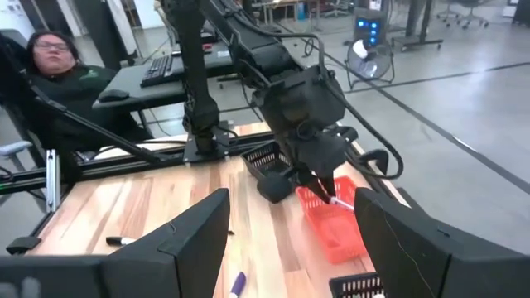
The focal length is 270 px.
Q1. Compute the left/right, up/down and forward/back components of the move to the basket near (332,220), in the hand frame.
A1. Move the gripper 4.6 inches to the right, 9.9 inches down and 13.3 inches forward.

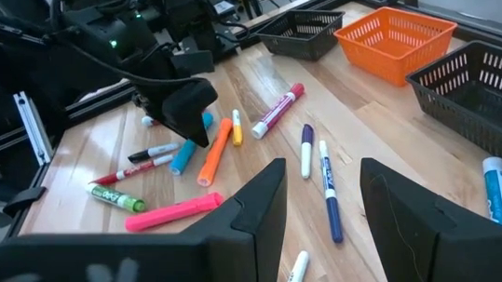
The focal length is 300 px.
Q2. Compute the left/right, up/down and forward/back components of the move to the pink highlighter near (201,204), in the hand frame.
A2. Move the gripper 4.7 inches to the left, 6.4 inches down and 7.7 inches forward.

